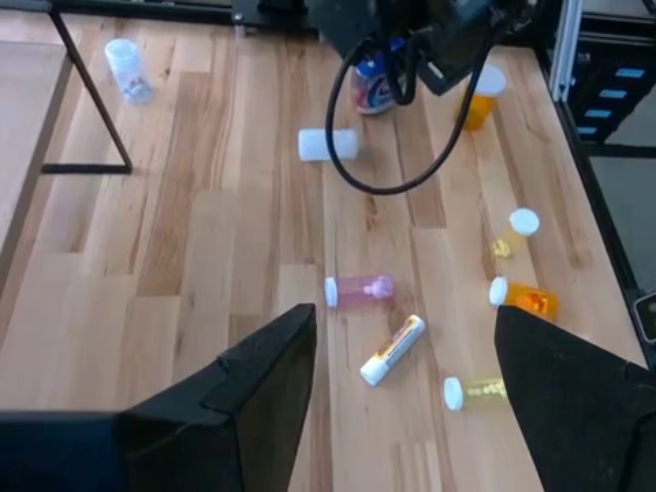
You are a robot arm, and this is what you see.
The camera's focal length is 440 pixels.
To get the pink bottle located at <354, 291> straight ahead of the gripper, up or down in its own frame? down
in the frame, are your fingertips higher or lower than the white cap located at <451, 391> higher
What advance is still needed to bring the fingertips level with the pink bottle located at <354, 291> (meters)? 0.286 m
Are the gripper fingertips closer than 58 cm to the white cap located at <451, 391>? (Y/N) Y
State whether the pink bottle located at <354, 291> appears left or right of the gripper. left
